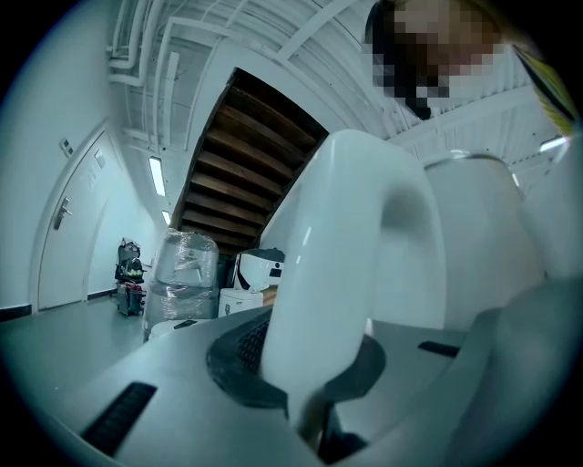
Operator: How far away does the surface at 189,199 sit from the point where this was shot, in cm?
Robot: 151.2 cm
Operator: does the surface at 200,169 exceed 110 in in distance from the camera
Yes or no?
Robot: No
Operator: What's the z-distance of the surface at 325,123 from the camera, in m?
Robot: 1.245 m
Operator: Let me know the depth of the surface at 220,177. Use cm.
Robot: 154.8 cm
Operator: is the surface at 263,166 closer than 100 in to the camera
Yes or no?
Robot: Yes
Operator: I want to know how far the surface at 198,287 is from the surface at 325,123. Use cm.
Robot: 202.2 cm
